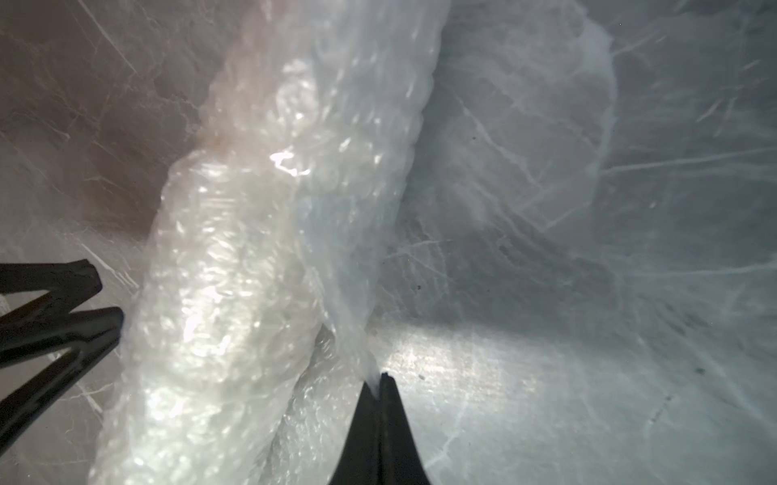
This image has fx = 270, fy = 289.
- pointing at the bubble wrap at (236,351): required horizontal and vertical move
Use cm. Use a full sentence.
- Lining the jaws up with the bubble wrap at (236,351) requires a translation of 4.7 centimetres to the left and 1.8 centimetres up.
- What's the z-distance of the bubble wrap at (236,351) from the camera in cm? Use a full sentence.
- The distance from the camera to the bubble wrap at (236,351) is 8.8 centimetres.
